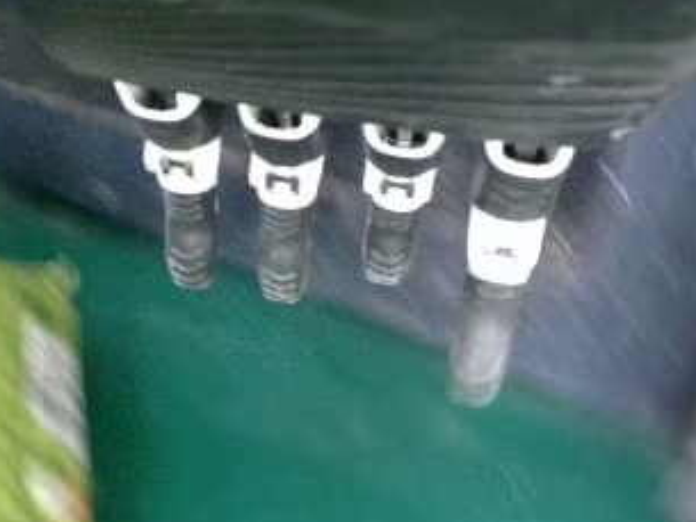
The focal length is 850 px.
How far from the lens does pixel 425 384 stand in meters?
0.227

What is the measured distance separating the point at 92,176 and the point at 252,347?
0.085 metres

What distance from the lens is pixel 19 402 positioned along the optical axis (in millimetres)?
154

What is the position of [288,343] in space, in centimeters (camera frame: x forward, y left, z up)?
(23.8, 1.7, -2.3)

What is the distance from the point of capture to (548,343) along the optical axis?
0.212 metres

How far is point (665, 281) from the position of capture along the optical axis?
7.43 inches

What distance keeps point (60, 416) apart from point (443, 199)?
0.373 feet

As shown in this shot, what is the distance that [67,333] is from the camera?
0.631ft

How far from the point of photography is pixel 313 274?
0.243 m

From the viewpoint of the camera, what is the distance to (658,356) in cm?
19.8

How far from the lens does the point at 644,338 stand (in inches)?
7.76

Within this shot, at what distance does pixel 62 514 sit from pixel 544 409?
0.426 feet

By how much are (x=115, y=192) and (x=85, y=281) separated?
3.2cm

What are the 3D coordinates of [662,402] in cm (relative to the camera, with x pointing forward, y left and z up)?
(20.2, -7.9, -3.5)

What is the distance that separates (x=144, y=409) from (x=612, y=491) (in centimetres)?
12.0

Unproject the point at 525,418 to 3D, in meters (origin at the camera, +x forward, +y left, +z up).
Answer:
(0.217, -0.047, -0.041)

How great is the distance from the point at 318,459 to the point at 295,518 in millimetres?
19

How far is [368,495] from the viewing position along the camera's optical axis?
0.194m
